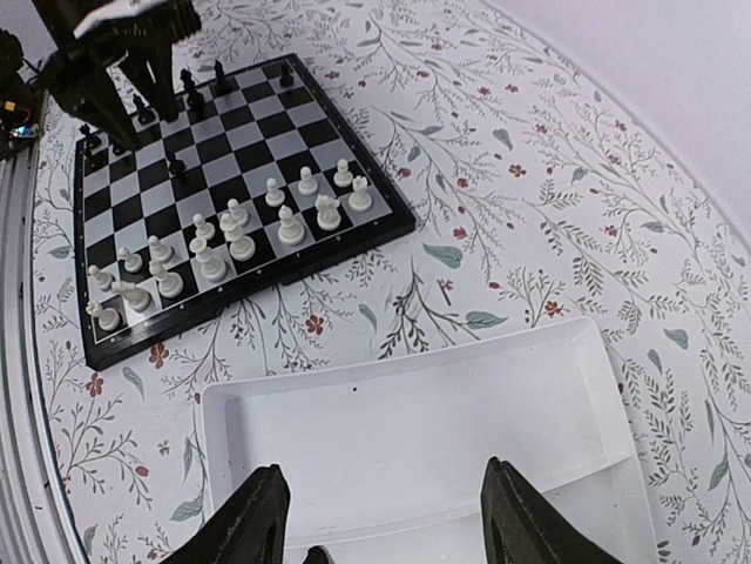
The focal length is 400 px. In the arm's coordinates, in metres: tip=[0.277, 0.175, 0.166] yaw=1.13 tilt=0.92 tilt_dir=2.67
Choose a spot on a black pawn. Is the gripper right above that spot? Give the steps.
Black pawn: at (288, 79)
Going straight down, the gripper lands at: (372, 478)
Gap right in the picture ~ -0.086 m
Gap up in the picture ~ 0.372 m
Picture right, in the arm's axes = (cos(yaw), sin(yaw)) = (cos(1.13), sin(1.13)) = (0.427, 0.904)
Picture up, in the arm's axes = (-sin(yaw), cos(yaw)) = (-0.904, 0.427)
Move = gap right * picture right + gap up * picture up = -0.086 * (0.427, 0.904) + 0.372 * (-0.904, 0.427) = (-0.373, 0.081) m
New position = tip + move = (0.277, 0.175) + (-0.373, 0.081) = (-0.096, 0.256) m
Length of the move = sqrt((-0.373)**2 + 0.081**2) = 0.382 m
Lined up (within 0.02 m)? 0.382 >= 0.02, so no
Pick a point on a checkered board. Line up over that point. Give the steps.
Checkered board: at (262, 132)
Going straight down, the gripper lands at: (372, 478)
Gap right in the picture ~ -0.100 m
Gap up in the picture ~ 0.289 m
Picture right, in the arm's axes = (cos(yaw), sin(yaw)) = (cos(1.13), sin(1.13)) = (0.427, 0.904)
Picture up, in the arm's axes = (-sin(yaw), cos(yaw)) = (-0.904, 0.427)
Move = gap right * picture right + gap up * picture up = -0.100 * (0.427, 0.904) + 0.289 * (-0.904, 0.427) = (-0.304, 0.033) m
New position = tip + move = (0.277, 0.175) + (-0.304, 0.033) = (-0.027, 0.208) m
Length of the move = sqrt((-0.304)**2 + 0.033**2) = 0.306 m
Lined up before the move (within 0.02 m)? 0.306 >= 0.02, so no
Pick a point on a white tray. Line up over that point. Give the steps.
White tray: at (381, 445)
Going straight down, the gripper lands at: (372, 478)
Gap right in the picture ~ 0.007 m
Gap up in the picture ~ 0.021 m
Picture right, in the arm's axes = (cos(yaw), sin(yaw)) = (cos(1.13), sin(1.13)) = (0.427, 0.904)
Picture up, in the arm's axes = (-sin(yaw), cos(yaw)) = (-0.904, 0.427)
Move = gap right * picture right + gap up * picture up = 0.007 * (0.427, 0.904) + 0.021 * (-0.904, 0.427) = (-0.016, 0.015) m
New position = tip + move = (0.277, 0.175) + (-0.016, 0.015) = (0.261, 0.190) m
Length of the move = sqrt((-0.016)**2 + 0.015**2) = 0.022 m
Lined up before the move (within 0.02 m)? 0.022 >= 0.02, so no
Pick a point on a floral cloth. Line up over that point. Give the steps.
Floral cloth: at (556, 212)
Going straight down, the gripper lands at: (372, 478)
Gap right in the picture ~ 0.170 m
Gap up in the picture ~ 0.211 m
Picture right, in the arm's axes = (cos(yaw), sin(yaw)) = (cos(1.13), sin(1.13)) = (0.427, 0.904)
Picture up, in the arm's axes = (-sin(yaw), cos(yaw)) = (-0.904, 0.427)
Move = gap right * picture right + gap up * picture up = 0.170 * (0.427, 0.904) + 0.211 * (-0.904, 0.427) = (-0.118, 0.244) m
New position = tip + move = (0.277, 0.175) + (-0.118, 0.244) = (0.159, 0.419) m
Length of the move = sqrt((-0.118)**2 + 0.244**2) = 0.271 m
Lined up before the move (within 0.02 m)? 0.271 >= 0.02, so no
